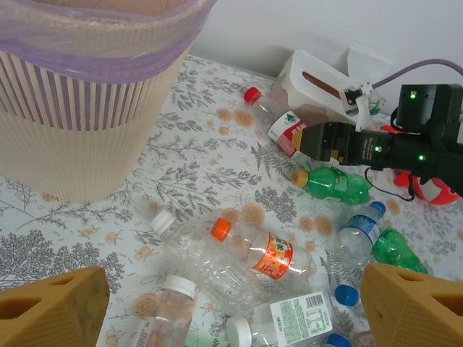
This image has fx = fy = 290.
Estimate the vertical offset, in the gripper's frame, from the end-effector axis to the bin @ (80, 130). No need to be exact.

up by 12 millimeters

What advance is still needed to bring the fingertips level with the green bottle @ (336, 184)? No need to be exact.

approximately 374 millimeters

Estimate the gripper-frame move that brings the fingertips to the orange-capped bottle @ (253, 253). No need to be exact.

right by 30 millimeters, down by 198 millimeters, forward by 241 millimeters

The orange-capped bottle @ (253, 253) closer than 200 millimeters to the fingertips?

no

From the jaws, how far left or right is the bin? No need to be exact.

left by 111 millimeters

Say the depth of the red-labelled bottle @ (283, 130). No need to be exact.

approximately 504 millimeters

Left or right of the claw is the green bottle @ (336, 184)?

right

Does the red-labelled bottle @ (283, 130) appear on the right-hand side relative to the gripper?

yes

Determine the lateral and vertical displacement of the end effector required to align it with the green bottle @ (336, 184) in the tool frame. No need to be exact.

right by 183 millimeters, down by 159 millimeters

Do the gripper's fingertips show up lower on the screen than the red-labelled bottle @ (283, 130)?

yes

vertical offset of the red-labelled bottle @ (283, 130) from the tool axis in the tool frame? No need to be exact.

down by 75 millimeters

